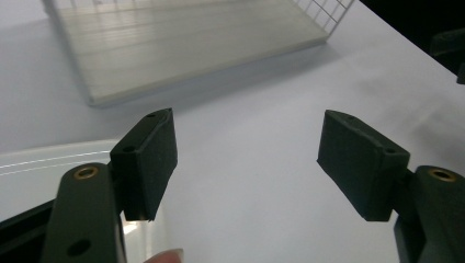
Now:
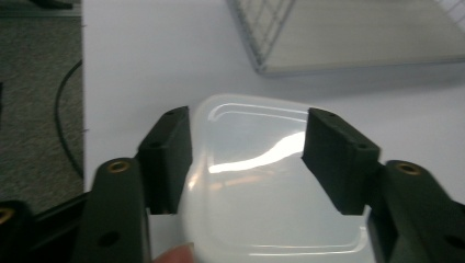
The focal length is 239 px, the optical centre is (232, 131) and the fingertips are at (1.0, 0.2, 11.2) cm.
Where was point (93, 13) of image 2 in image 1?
out of view
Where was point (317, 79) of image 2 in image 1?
[163, 95]
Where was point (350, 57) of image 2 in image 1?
[195, 65]
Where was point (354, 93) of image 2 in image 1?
[206, 99]
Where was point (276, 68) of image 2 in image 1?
[108, 96]
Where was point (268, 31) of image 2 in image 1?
[97, 58]
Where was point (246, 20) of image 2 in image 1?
[73, 51]
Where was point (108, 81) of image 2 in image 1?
out of view
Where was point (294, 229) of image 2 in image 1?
out of view
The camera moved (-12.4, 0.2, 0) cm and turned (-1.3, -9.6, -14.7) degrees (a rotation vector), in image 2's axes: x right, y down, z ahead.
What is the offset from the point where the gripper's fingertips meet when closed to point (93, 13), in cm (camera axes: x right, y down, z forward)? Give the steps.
Match in image 1: out of view, so can't triangulate
Depth ~ 25.6 cm
Right of the camera ~ -15.1 cm
Down from the camera ~ -12.8 cm
From the fingertips = (right, down, depth) - fingertips = (-15.1, -12.8, 25.6) - (1.0, 0.2, 11.2) = (-16.1, -13.0, 14.4) cm
Between the fingers? no
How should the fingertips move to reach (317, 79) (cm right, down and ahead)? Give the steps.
Match in image 1: (163, 95)
Lens distortion: small
Corrected for the turn = (163, 95) rotated by (1.3, 9.6, 14.7) degrees = (216, 80)
Parallax in x = 216 - 317 = -101 px
Pixels from centre = 216 - 232 = -16 px
Depth = (focal length * move right - pixels from centre * move ahead) / parallax = (239 * (-12.4) - (-16) * 0) / (-101) = (-2963.6 - 0) / (-101) = -2963.6 / (-101) = 29.3 cm
Right of the camera = (x - centre x) * depth / focal length = (317 - 232) * 29.3 / 239 = 10.4 cm
Down from the camera = (y - centre y) * depth / focal length = (79 - 131) * 29.3 / 239 = -6.4 cm
From the fingertips = (right, down, depth) - fingertips = (10.4, -6.4, 29.3) - (1.0, 0.2, 11.2) = (9.4, -6.6, 18.1) cm
Between the fingers? no
